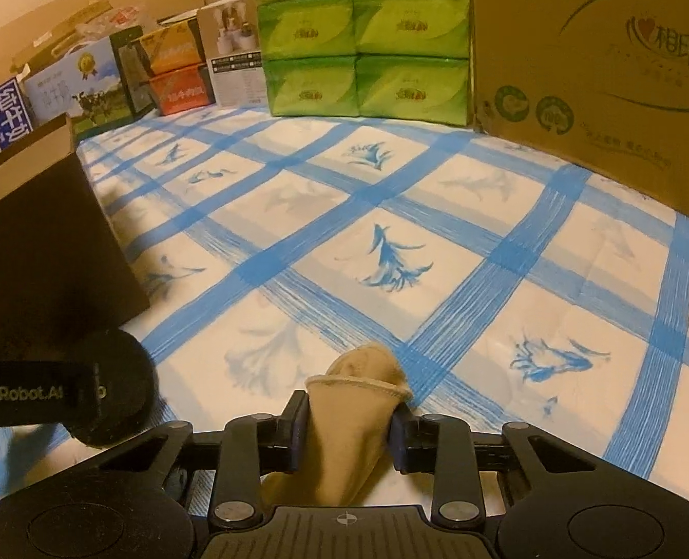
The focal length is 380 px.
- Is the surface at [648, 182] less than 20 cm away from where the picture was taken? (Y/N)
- N
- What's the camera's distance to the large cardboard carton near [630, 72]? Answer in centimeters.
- 22.2 cm
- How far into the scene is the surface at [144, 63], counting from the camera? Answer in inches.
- 21.7 in
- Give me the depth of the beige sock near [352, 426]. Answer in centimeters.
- 11.6 cm
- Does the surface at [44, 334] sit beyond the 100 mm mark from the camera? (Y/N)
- Y
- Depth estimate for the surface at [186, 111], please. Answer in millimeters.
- 607 mm
